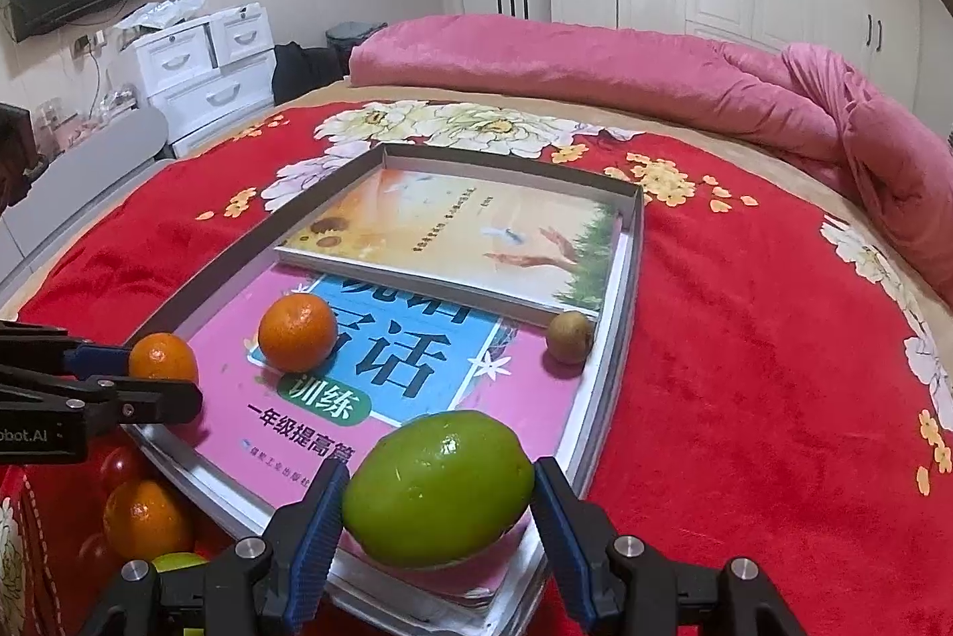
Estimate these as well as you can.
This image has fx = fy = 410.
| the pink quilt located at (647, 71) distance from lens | 18.0 in |
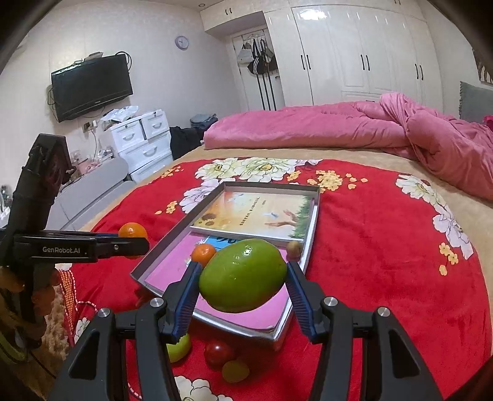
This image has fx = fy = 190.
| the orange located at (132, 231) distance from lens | 7.1 in |
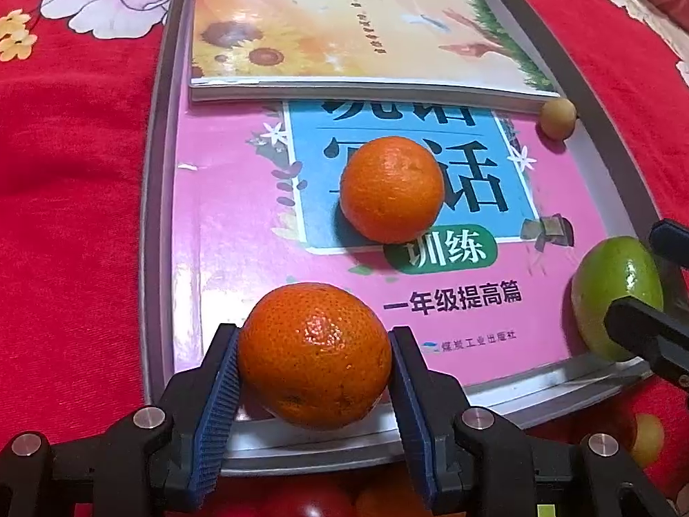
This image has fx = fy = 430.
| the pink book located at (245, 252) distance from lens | 5.9 in |
